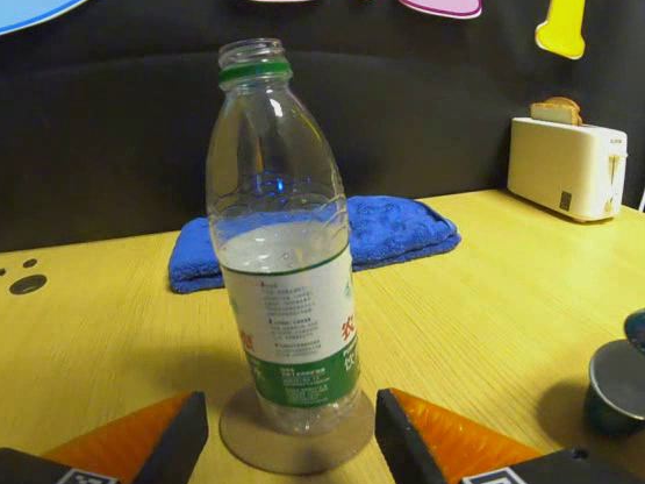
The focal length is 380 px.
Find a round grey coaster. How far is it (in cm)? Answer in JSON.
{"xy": [294, 447], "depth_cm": 17.8}
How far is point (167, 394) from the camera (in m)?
0.232
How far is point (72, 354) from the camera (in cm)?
26.6
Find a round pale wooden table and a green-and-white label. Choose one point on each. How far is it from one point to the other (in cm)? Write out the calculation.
Round pale wooden table: at (514, 313), depth ≈ 29.5 cm
Green-and-white label: at (296, 322), depth ≈ 15.0 cm
Gap in the image plane ≈ 20.1 cm
Depth gap = 29.5 − 15.0 = 14.5 cm
Total distance = √(gap in the image plane² + depth gap²) = √(20.1² + 14.5²) = 24.8 cm
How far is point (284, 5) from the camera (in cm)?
36.7
